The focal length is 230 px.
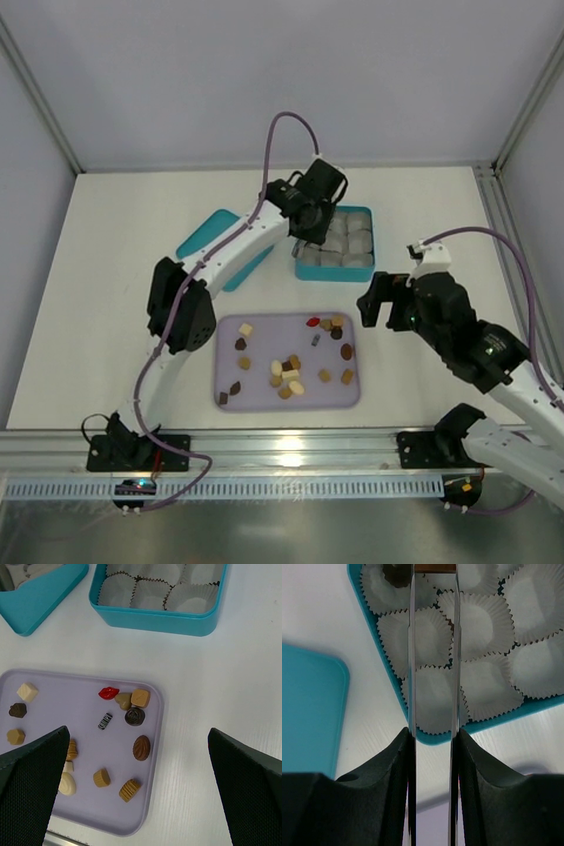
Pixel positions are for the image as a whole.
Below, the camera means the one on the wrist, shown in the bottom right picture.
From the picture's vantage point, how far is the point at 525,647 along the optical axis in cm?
24.0

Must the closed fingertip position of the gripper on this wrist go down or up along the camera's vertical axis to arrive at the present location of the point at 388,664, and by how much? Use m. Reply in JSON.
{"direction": "up", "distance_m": 0.058}

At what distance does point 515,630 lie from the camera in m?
0.230

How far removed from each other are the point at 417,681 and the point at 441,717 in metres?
0.049

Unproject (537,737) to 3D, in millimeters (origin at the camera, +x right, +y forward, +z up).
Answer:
(138, 267, -39)

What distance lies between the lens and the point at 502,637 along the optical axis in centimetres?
22.5

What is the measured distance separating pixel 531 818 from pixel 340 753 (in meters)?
0.289

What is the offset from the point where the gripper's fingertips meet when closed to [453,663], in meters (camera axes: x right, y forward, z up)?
(0.023, 0.078, 0.060)

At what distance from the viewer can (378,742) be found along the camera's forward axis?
28.7 cm

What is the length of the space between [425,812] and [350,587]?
0.284 m

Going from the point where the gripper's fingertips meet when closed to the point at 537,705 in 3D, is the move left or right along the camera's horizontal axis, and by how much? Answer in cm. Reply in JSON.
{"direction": "right", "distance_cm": 10.4}

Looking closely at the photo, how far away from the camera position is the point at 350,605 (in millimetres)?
252

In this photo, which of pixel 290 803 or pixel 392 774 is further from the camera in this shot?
pixel 392 774

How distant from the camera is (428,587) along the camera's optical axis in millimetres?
215

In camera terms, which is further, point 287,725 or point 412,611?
point 287,725

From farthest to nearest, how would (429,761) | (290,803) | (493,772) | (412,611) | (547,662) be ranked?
(429,761), (547,662), (412,611), (493,772), (290,803)

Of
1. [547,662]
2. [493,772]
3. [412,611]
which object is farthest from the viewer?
[547,662]

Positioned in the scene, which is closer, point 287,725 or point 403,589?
point 403,589

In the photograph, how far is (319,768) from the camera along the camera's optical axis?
0.995 ft

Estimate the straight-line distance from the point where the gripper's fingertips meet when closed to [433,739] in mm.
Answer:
81

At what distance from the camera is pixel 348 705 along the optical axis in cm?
28.0

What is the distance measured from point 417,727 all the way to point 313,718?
13.4cm

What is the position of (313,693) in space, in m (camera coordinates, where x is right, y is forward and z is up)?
(-0.128, 0.279, 0.013)

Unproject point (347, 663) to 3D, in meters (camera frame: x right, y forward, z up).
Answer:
(-0.085, 0.267, 0.047)

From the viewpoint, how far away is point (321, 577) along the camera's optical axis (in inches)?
9.75

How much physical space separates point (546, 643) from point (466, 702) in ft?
0.350

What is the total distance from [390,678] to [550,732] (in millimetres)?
197
